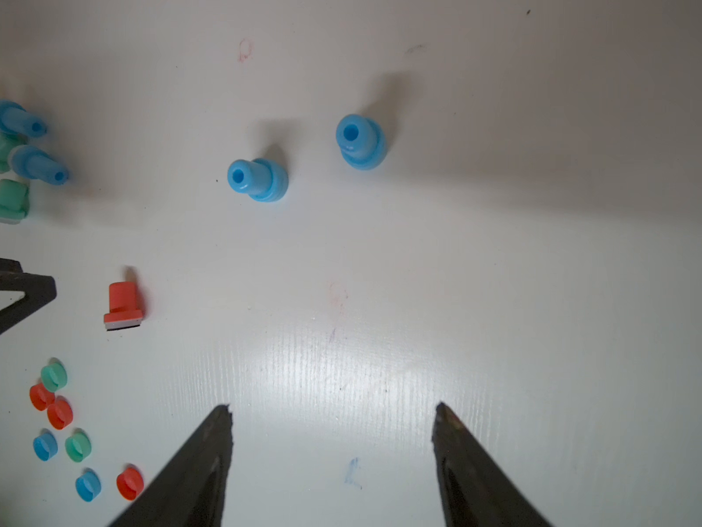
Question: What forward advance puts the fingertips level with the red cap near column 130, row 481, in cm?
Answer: roughly 10.1 centimeters

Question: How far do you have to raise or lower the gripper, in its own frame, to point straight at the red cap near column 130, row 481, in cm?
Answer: 22.1 centimeters down

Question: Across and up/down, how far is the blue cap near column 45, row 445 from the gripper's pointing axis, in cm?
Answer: 30.4 centimeters to the left / 21.5 centimeters down

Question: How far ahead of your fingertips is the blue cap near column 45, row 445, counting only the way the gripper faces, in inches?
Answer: roughly 5.2 inches

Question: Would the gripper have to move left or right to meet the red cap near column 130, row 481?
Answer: left

